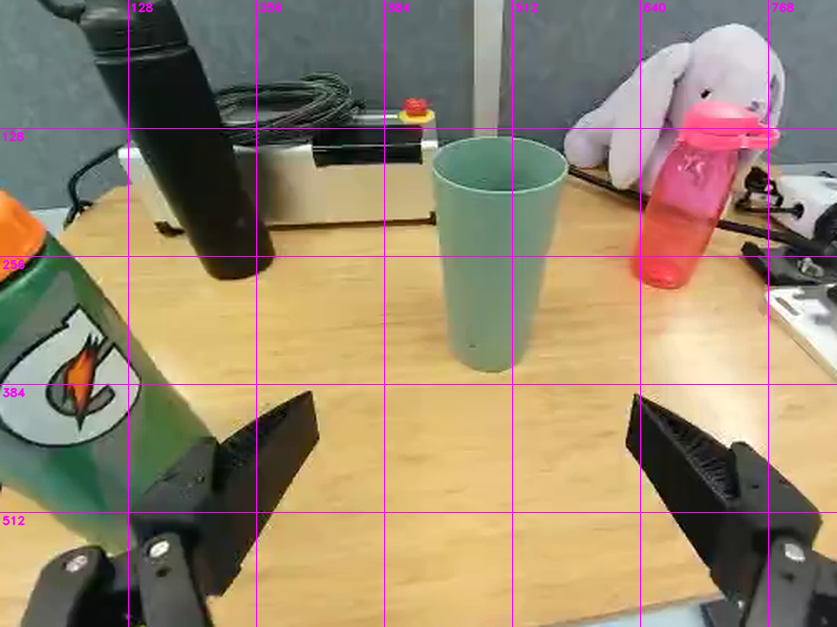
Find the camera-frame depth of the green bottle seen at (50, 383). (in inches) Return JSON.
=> {"value_in": 5.8}
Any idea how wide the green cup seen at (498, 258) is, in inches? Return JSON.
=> {"value_in": 2.9}
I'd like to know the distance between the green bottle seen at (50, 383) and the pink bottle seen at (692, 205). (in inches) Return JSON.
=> {"value_in": 17.5}
